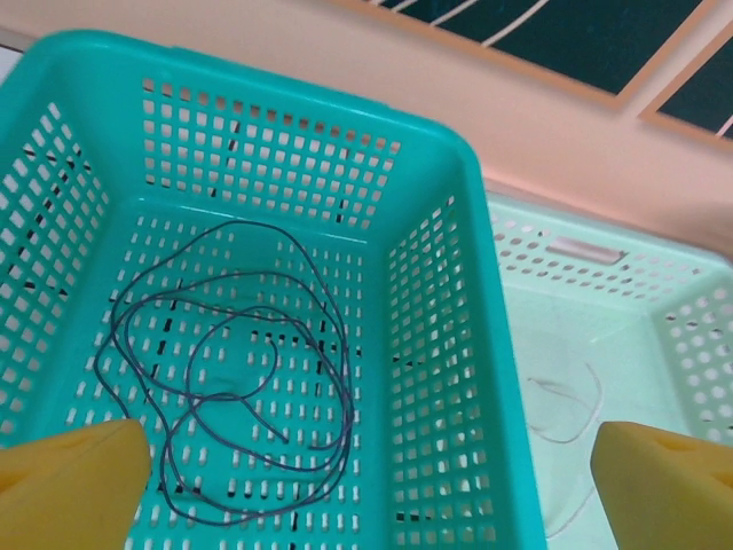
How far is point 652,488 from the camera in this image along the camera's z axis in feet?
0.250

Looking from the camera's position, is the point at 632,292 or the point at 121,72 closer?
the point at 121,72

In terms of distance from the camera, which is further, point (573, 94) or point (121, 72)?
point (573, 94)

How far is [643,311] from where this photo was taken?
1.375 feet

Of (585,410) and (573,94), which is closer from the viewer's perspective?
(585,410)

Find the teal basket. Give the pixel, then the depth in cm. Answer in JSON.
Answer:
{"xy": [435, 345], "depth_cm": 26.7}

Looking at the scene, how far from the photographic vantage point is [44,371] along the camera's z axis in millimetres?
242

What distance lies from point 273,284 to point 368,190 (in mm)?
97

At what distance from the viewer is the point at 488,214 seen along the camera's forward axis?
0.273 metres

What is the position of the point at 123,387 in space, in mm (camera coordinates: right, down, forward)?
(-137, 63, 256)

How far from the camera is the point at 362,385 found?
0.993 ft

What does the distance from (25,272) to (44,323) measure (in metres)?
0.032

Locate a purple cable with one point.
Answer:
(222, 397)

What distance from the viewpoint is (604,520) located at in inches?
12.06

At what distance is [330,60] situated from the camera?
15.45 inches

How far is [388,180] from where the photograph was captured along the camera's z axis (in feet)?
1.066

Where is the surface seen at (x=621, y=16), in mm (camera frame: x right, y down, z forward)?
(197, -200, 344)

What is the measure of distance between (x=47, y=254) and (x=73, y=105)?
0.280 feet

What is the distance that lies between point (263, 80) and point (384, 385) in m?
0.208
